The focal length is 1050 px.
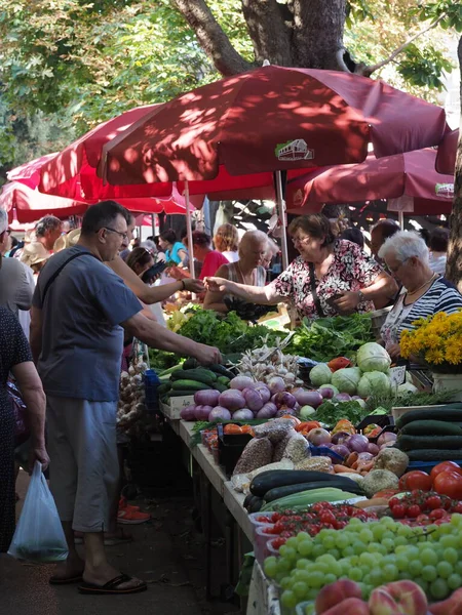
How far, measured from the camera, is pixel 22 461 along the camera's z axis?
6.04 metres

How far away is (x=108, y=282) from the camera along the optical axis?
20.2 ft

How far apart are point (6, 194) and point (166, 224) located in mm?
11539

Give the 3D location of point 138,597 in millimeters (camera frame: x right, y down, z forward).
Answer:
(-572, 1786, 6445)

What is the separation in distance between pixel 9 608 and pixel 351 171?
8652mm

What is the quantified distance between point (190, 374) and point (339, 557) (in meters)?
4.47

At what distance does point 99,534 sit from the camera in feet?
20.8

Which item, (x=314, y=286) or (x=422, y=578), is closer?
(x=422, y=578)

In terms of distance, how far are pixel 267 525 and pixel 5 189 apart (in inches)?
783

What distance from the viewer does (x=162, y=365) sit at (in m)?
9.12

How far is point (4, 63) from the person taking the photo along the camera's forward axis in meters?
25.8

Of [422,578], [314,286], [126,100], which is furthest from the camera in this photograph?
[126,100]

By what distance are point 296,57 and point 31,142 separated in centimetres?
4571

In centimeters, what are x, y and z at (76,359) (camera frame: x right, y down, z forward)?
(-91, 31, 619)

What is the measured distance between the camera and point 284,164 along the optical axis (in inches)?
319

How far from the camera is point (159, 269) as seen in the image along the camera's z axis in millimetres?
9031

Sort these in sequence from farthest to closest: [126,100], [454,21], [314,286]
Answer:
[126,100] → [454,21] → [314,286]

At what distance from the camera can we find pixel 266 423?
206 inches

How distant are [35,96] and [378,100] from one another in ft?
58.9

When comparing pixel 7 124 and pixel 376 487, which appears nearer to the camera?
pixel 376 487

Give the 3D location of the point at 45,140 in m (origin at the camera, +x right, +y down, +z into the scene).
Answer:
(-10.07, -9.06, 56.84)

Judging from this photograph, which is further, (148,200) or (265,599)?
(148,200)

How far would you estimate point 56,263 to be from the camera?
247 inches
